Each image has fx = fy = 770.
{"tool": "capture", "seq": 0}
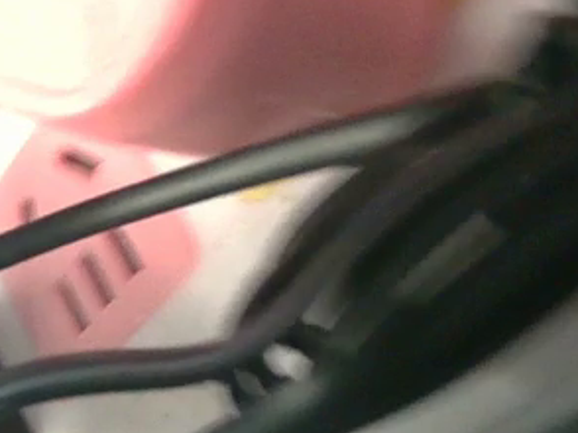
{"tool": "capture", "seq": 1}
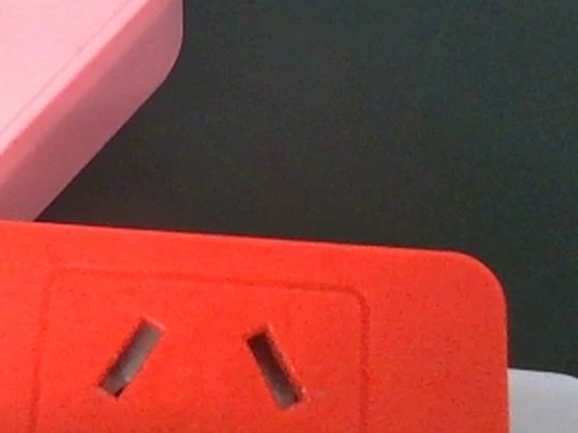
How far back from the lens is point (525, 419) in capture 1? 13.8 centimetres
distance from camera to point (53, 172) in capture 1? 11.9 centimetres
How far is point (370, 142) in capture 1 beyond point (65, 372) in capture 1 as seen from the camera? 10.7 centimetres
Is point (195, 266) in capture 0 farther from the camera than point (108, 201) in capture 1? no
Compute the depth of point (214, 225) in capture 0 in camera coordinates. 11.8 centimetres
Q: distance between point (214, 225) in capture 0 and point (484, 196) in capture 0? 5.6 centimetres
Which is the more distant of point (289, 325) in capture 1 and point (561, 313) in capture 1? point (561, 313) in capture 1
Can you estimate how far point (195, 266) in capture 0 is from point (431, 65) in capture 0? 4.6 centimetres
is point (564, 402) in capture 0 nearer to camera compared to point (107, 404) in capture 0 yes
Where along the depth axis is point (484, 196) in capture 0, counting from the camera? 6.9 centimetres
